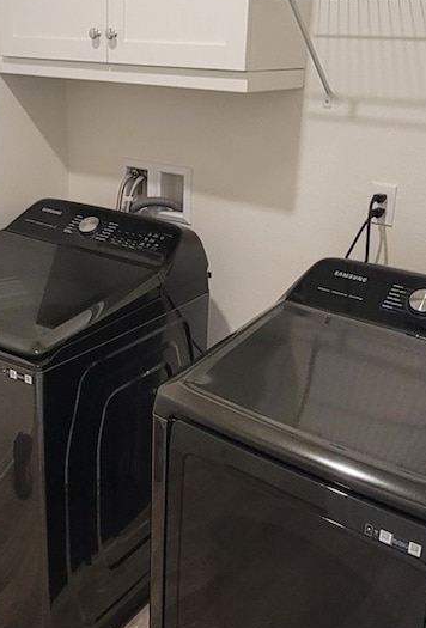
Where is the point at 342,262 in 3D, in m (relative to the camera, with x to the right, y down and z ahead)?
(0.29, -0.12, 1.64)

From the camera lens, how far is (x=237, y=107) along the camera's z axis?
1.88 meters

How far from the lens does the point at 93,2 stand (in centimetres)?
170

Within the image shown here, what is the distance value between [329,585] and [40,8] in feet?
4.96

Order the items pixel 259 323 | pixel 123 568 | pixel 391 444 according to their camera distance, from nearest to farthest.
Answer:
pixel 391 444, pixel 259 323, pixel 123 568

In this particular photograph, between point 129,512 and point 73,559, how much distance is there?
21cm

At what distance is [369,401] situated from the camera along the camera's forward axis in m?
1.26

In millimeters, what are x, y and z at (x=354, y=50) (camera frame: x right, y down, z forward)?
(330, -616, 1679)

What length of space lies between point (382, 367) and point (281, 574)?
0.43 metres

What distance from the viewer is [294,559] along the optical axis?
3.81ft

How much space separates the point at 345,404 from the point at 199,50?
0.84 m

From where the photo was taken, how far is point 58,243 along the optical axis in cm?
195

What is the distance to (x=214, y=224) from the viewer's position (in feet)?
6.65

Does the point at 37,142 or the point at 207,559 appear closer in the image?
the point at 207,559

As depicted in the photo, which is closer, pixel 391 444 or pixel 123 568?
pixel 391 444

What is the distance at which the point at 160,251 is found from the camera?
1.80m

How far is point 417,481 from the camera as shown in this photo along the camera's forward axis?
103cm

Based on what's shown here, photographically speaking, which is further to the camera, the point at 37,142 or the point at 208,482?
the point at 37,142

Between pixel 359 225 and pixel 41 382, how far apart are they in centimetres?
87

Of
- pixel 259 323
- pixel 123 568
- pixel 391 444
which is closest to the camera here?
pixel 391 444

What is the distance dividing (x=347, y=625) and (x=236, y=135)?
4.08ft

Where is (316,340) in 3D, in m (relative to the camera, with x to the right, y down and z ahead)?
(0.21, 0.05, 1.48)

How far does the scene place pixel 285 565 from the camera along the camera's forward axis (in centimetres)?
118
